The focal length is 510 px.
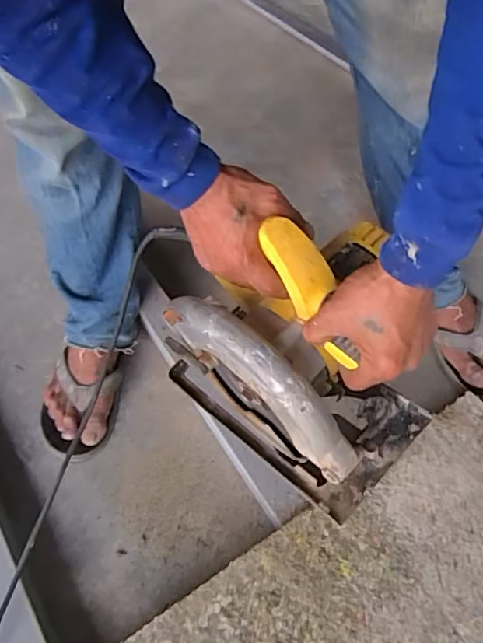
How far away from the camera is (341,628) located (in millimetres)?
522

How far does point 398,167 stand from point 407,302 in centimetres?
29.8

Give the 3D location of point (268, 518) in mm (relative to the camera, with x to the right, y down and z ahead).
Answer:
(35, 254, 643)

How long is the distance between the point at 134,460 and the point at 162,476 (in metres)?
0.049

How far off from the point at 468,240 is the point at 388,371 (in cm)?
11.5

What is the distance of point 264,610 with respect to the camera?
534 millimetres

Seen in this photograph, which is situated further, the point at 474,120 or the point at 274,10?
the point at 274,10

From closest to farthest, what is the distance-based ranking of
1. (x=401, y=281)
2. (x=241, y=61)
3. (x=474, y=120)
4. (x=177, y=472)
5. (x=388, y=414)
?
(x=474, y=120) < (x=401, y=281) < (x=388, y=414) < (x=177, y=472) < (x=241, y=61)

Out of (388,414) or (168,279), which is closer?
(388,414)

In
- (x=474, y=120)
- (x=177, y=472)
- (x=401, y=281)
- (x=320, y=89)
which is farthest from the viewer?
(x=320, y=89)

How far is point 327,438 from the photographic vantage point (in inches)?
17.42

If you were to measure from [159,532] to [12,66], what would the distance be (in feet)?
1.749

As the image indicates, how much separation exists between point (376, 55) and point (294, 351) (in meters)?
0.304

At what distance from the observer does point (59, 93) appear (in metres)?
0.360

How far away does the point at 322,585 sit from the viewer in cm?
54.7

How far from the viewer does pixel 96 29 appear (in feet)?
1.126

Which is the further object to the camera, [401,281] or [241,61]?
[241,61]

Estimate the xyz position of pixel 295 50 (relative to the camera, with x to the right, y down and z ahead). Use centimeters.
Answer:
(13.0, -65.4, 128.0)

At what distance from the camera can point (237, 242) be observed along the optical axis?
17.10 inches

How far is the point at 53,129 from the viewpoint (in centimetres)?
48.9

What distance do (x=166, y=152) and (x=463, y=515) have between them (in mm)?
514

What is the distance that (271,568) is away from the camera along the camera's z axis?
1.829 feet

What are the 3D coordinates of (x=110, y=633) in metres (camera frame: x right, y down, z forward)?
(-0.154, 0.366, 0.579)
